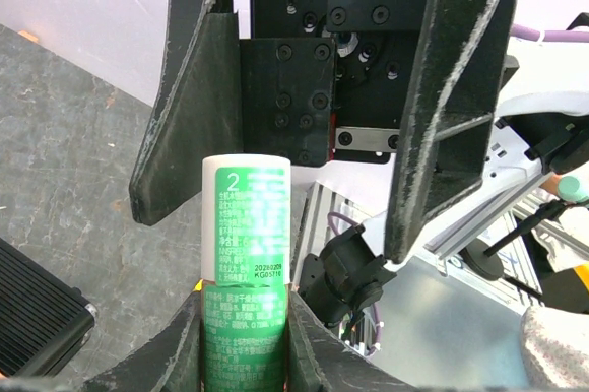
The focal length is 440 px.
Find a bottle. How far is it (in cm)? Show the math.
Position in the image: (245, 305)
Edge pixels: (201, 285), (287, 285)
Apparent size = 287 − 201 = 86 px
Physical size ≈ 2.0 cm
Distance from the camera = focal length × physical size ÷ apparent size = 440 × 2.0 ÷ 86 = 10.2 cm
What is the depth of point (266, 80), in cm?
17.7
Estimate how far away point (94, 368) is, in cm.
44.5
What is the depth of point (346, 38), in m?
0.17
